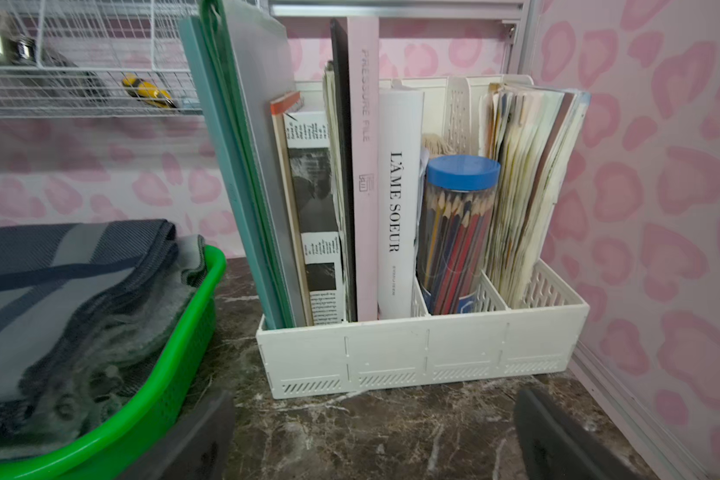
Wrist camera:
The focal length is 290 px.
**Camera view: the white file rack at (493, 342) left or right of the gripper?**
Hmm, right.

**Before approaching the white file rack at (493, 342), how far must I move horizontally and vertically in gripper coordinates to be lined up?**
Shift 0.125 m right and 0.133 m down.

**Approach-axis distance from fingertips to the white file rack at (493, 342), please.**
0.164 m forward.

